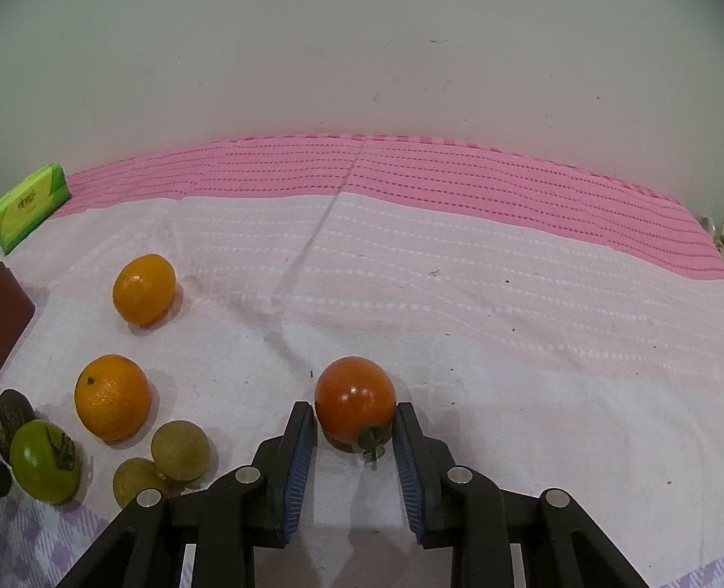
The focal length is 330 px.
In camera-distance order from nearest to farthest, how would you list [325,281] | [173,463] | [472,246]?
[173,463] → [325,281] → [472,246]

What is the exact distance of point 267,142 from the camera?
0.34 metres

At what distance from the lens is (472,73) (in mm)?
283

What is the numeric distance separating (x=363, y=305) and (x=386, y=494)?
9.0 cm

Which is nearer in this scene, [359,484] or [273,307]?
[359,484]

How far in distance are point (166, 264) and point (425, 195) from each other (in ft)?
0.63

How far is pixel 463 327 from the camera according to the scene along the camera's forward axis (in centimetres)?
15.6

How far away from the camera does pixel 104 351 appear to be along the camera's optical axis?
0.14m

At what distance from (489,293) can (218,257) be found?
6.49 inches

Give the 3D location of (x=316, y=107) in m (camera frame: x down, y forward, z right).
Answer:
(-0.215, 0.336, -0.050)

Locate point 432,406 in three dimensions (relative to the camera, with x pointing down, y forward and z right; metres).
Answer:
(0.045, 0.126, 0.029)

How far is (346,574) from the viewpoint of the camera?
8.0cm

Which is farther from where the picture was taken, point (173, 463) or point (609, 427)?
point (609, 427)

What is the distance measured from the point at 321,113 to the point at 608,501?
1.354ft

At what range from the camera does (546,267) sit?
194mm

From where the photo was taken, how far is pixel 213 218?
0.766 ft

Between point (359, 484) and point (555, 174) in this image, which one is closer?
point (359, 484)

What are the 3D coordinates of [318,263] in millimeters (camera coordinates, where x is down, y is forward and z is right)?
(-18, 188, -25)

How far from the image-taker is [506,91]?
288 millimetres

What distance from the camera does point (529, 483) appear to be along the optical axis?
10.1 cm

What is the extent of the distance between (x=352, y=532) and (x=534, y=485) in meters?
0.07

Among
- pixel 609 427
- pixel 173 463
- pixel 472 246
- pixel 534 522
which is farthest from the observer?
pixel 472 246

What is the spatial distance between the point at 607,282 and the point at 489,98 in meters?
0.23
